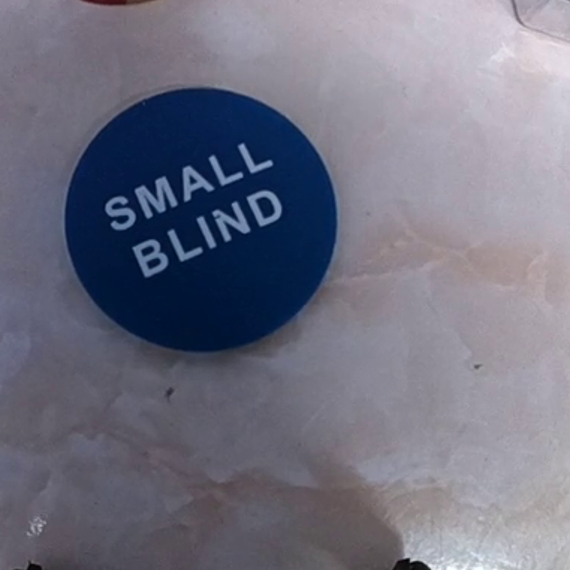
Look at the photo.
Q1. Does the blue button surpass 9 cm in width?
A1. No.

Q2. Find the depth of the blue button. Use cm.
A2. 9.2 cm.

